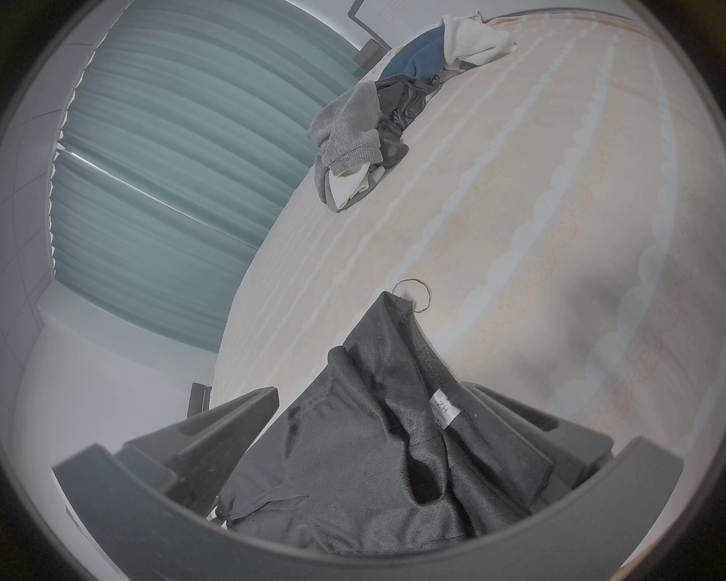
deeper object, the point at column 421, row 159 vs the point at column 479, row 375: point at column 421, row 159
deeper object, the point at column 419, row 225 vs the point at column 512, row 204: point at column 419, row 225
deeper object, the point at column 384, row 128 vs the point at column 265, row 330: point at column 265, row 330
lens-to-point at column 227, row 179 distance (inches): 43.9
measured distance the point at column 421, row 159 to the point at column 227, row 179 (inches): 59.6
